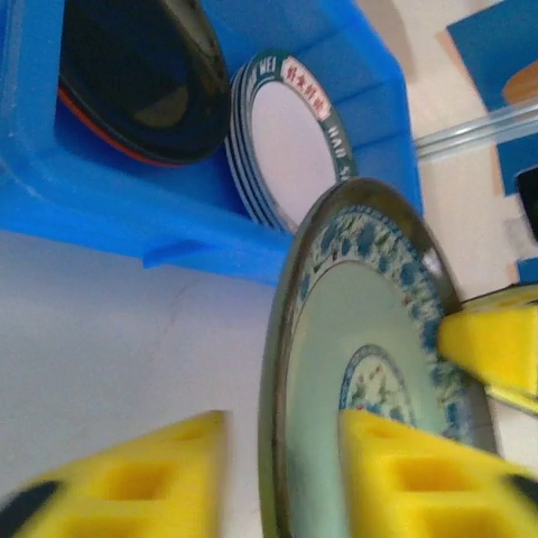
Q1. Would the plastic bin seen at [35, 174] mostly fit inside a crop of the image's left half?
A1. yes

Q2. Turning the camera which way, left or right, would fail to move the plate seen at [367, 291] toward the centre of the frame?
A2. left

